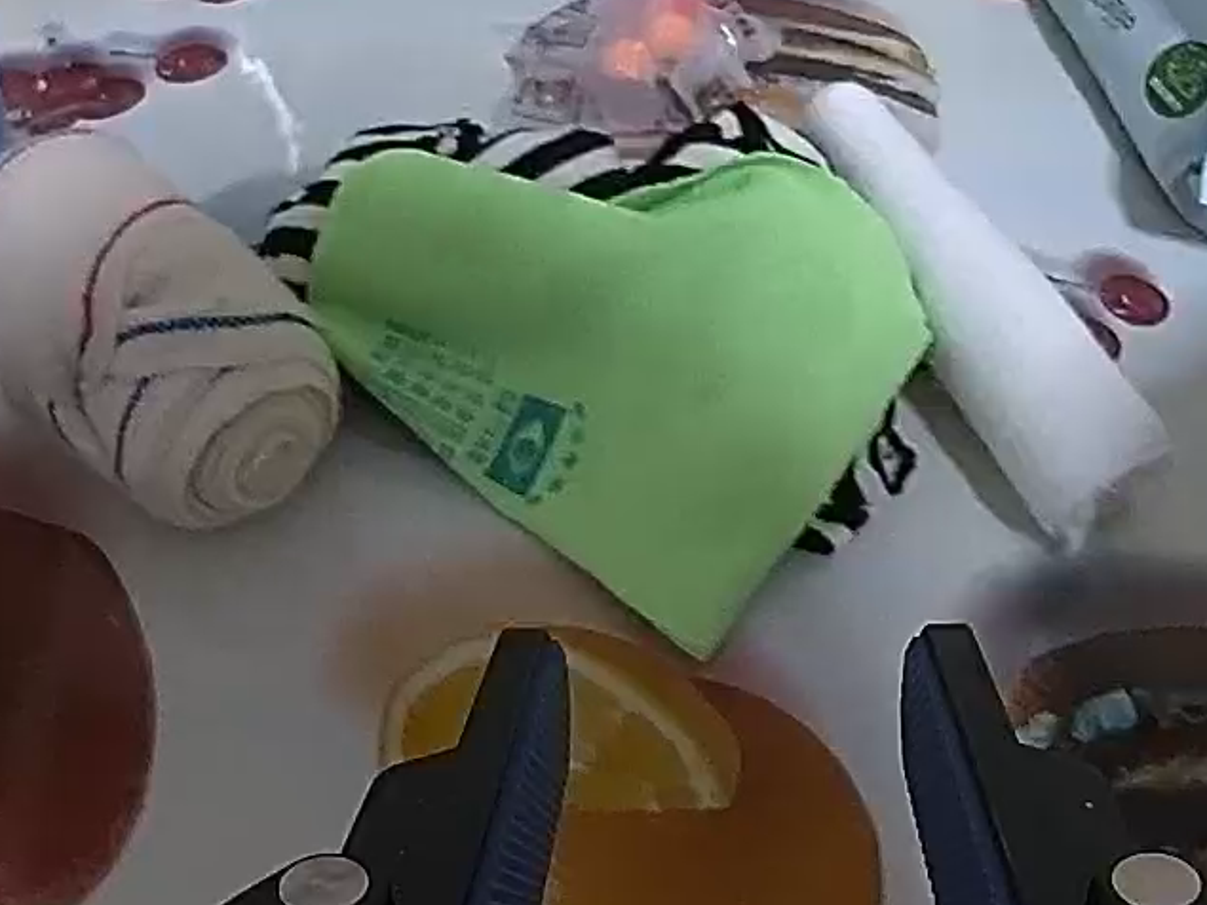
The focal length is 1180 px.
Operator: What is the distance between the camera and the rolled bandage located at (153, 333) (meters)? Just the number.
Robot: 0.161
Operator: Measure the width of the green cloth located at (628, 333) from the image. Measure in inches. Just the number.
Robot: 3.7
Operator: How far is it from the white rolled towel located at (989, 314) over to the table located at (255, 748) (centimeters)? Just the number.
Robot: 14.5
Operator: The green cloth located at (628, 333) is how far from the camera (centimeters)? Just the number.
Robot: 20.3
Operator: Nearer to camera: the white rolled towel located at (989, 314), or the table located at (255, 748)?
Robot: table
